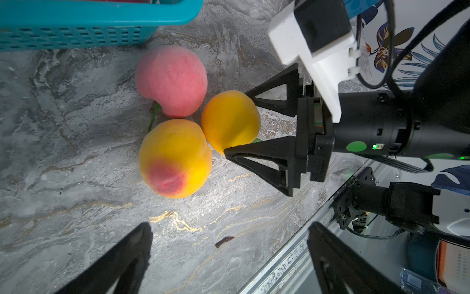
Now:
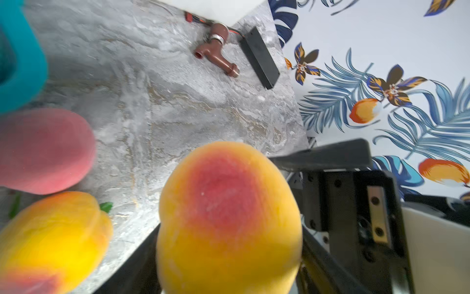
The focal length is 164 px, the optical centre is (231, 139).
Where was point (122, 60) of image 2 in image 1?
[221, 23]
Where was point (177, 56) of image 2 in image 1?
[263, 24]
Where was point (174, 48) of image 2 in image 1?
[262, 16]
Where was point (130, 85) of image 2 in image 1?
[225, 46]
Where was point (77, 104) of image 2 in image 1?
hidden
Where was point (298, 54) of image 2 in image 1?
[382, 35]
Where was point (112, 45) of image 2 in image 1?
[216, 8]
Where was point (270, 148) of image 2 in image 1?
hidden
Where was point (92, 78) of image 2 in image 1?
[200, 35]
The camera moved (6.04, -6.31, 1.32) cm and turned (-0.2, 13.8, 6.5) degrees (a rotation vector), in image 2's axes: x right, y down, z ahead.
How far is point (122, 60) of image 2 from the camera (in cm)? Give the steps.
Match in image 1: (221, 23)
Lens distortion: small, but non-square pixels can throw off triangulation
Depth by eye ~ 23.7 cm
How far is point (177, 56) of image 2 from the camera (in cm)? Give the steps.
Match in image 1: (263, 24)
Lens distortion: small, but non-square pixels can throw off triangulation
Depth by eye ~ 29.5 cm
